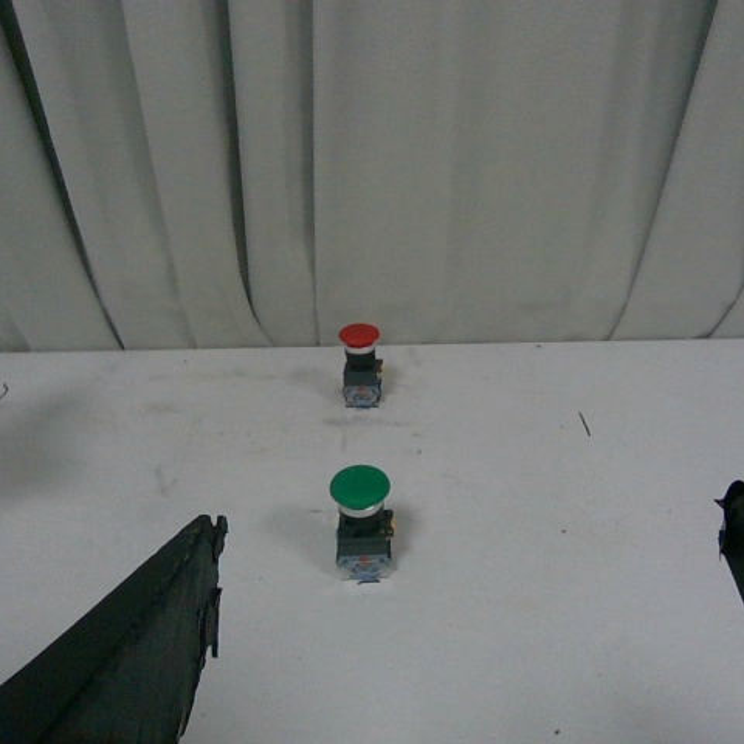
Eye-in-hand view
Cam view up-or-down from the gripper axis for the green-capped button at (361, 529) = down
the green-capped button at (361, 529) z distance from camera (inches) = 16
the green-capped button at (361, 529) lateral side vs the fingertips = left
